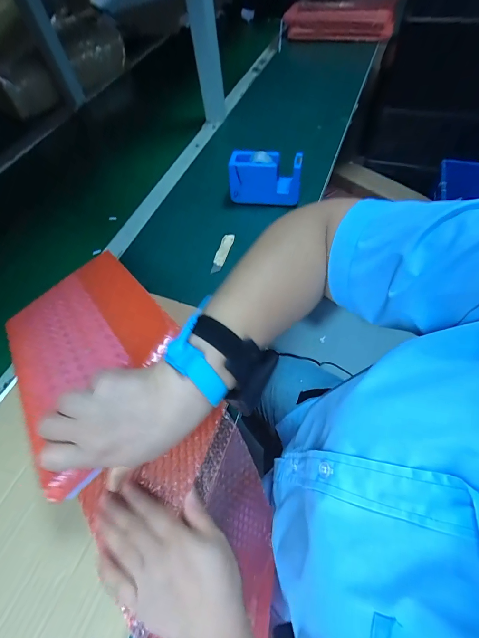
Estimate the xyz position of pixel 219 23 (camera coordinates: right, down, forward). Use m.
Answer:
(-0.085, -1.270, 1.353)

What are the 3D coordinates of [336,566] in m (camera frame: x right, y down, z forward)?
(0.063, 0.162, 0.204)

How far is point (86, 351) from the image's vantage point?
1.220ft

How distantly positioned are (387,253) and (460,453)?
0.500 feet

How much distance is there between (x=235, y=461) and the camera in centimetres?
37.9

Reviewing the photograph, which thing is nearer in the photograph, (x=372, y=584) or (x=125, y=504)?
(x=372, y=584)

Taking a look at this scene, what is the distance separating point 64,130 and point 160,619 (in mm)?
1098

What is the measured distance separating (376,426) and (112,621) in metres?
0.315

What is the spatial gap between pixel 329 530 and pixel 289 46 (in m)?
1.353

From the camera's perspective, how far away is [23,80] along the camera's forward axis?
2.762 feet

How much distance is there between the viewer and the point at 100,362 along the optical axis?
0.354 metres

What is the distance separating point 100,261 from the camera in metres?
0.492

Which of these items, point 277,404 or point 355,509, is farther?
point 277,404

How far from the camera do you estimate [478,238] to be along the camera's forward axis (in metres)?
0.215

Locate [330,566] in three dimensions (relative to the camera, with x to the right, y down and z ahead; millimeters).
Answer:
(60, 165, 207)

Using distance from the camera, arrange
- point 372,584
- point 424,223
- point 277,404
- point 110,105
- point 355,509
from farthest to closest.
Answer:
1. point 110,105
2. point 277,404
3. point 424,223
4. point 355,509
5. point 372,584

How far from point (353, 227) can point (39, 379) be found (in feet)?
1.262

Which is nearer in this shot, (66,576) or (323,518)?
(323,518)

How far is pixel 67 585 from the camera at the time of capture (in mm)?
325

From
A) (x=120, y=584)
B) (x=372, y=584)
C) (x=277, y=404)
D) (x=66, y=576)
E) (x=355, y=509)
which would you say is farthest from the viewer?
(x=277, y=404)

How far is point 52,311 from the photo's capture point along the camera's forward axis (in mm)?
449

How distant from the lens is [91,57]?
3.023ft

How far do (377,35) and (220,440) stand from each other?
1.329 metres
